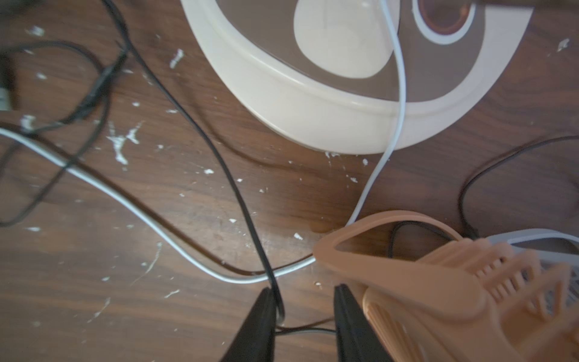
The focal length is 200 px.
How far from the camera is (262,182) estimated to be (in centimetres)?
14.9

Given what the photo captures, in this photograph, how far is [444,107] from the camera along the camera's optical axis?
126 mm

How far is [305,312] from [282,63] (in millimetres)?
171

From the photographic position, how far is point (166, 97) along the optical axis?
0.452 ft

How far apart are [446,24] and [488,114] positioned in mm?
76

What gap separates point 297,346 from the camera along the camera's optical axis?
0.556ft

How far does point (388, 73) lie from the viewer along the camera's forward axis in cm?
11.6

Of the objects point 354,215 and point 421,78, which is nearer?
point 421,78

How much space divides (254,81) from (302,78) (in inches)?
1.08

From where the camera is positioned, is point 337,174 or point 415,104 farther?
point 337,174

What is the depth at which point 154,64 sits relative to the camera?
5.31 inches

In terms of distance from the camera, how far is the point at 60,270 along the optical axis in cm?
15.0

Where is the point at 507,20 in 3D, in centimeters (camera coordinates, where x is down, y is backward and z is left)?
(-9.0, -12.1, -12.8)

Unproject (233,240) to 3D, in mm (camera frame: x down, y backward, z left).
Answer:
(42, -154, 45)

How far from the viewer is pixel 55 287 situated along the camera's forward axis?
152 mm

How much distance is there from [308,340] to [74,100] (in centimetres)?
23.8

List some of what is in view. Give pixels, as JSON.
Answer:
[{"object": "black cable", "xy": [248, 219]}]
